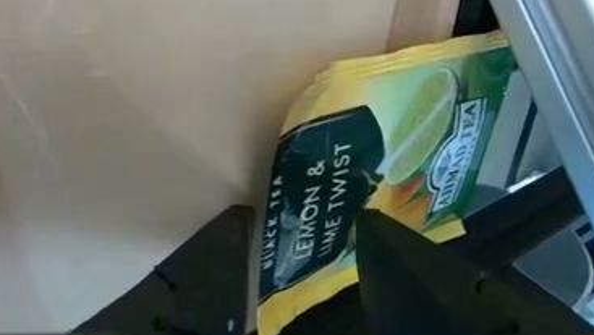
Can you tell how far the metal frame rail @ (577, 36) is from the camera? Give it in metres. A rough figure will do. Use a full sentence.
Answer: Looking through the camera, the metal frame rail @ (577, 36) is about 0.10 metres away.
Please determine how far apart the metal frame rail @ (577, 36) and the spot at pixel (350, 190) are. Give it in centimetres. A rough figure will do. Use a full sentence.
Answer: The distance separating the metal frame rail @ (577, 36) and the spot at pixel (350, 190) is roughly 5 centimetres.
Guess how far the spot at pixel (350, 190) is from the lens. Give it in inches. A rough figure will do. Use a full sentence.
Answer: The spot at pixel (350, 190) is at a depth of 4 inches.
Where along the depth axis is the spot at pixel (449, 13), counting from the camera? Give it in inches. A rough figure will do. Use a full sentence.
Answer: From the viewpoint of this photo, the spot at pixel (449, 13) is 4 inches away.
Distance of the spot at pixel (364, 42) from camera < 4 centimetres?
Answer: no
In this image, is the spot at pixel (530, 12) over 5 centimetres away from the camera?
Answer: yes
